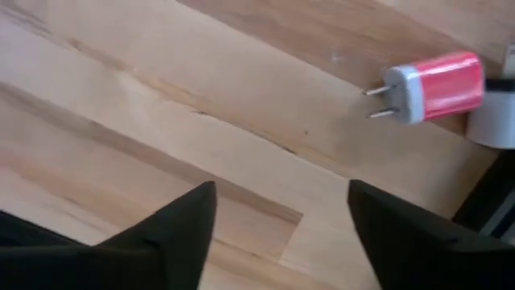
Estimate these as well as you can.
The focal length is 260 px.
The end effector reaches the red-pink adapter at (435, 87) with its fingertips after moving 72 millimeters right, 38 millimeters up and 29 millimeters forward.
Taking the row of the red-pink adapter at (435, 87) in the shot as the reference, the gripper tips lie below it.
